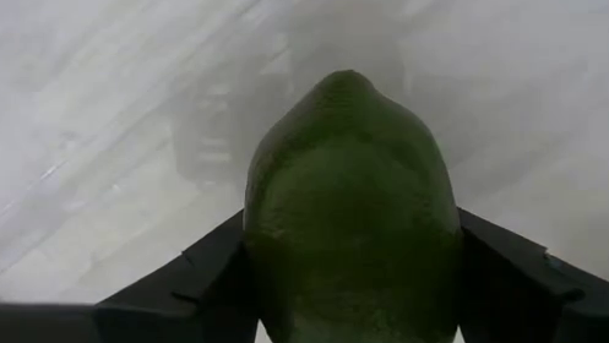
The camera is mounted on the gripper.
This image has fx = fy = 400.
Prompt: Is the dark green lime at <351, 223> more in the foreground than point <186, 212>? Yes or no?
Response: yes

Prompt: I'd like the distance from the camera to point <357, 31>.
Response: 3.7 inches

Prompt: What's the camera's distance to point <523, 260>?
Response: 2.8 inches

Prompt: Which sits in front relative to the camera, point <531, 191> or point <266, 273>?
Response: point <266, 273>

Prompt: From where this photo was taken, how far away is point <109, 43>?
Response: 3.9 inches

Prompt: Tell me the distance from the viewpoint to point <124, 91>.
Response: 4.1 inches

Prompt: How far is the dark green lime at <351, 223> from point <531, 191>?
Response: 2.6 inches

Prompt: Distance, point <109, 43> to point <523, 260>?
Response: 4.1 inches

